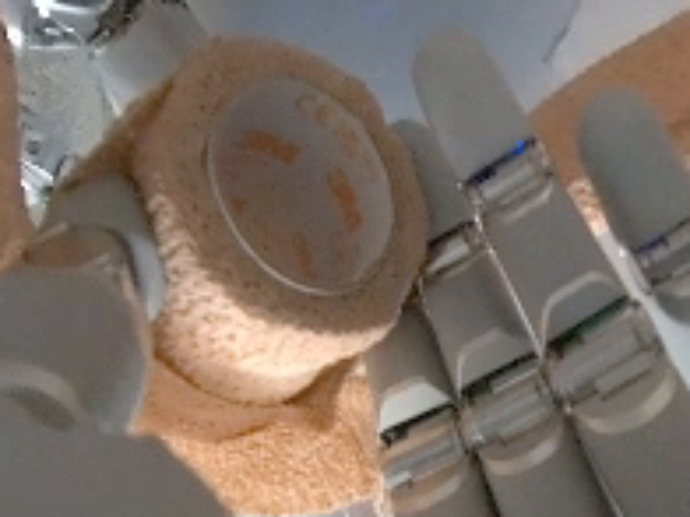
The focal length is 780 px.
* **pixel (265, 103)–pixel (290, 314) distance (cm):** 2.9
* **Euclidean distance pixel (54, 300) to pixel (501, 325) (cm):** 6.0
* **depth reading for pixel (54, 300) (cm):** 9.2
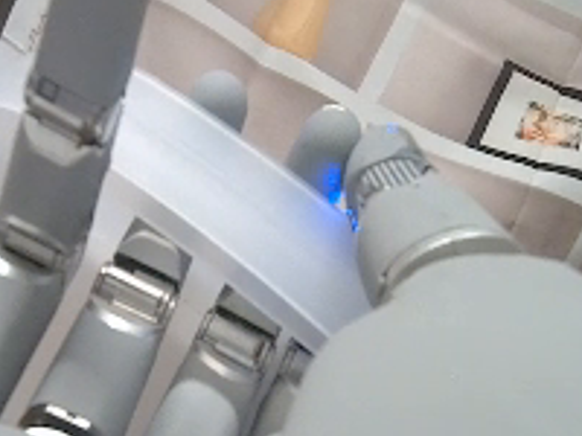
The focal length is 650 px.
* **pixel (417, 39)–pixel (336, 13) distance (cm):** 7.1
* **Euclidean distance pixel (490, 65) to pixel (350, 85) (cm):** 12.4
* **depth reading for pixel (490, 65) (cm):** 58.5
